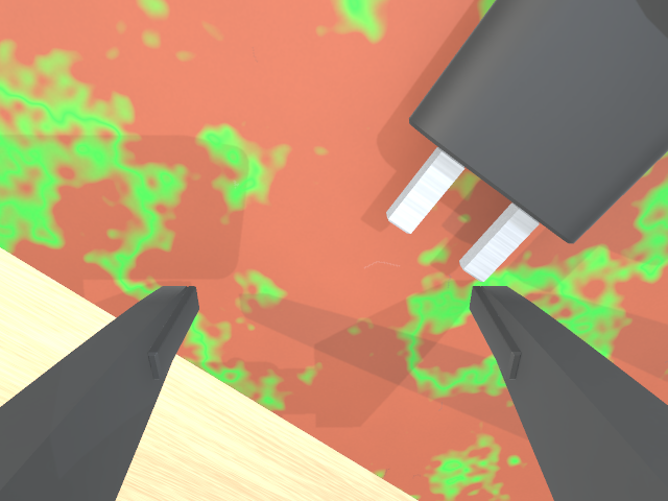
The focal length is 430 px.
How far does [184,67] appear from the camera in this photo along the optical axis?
3.53 inches

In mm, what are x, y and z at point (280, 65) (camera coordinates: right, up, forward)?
(-11, 39, 90)

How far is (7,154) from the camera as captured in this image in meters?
0.097

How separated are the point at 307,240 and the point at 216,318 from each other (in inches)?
1.36

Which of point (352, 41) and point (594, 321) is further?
point (594, 321)

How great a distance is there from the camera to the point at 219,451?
1274 mm

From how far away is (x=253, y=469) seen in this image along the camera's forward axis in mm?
1310

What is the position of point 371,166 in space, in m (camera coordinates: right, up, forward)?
(0.009, 0.020, 0.099)

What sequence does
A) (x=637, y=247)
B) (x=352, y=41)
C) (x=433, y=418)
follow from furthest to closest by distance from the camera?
1. (x=433, y=418)
2. (x=637, y=247)
3. (x=352, y=41)

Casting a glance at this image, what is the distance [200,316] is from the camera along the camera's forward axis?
4.60 inches

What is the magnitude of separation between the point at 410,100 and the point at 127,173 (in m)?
0.067

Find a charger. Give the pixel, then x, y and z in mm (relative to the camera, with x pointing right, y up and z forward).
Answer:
(545,117), at (38, 24, 77)

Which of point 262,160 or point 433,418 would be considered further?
point 433,418

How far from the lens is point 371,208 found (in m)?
0.104

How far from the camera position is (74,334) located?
1.082 meters

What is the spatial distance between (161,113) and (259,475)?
1.441 meters

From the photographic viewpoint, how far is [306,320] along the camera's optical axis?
4.64 inches

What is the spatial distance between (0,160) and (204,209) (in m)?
0.046
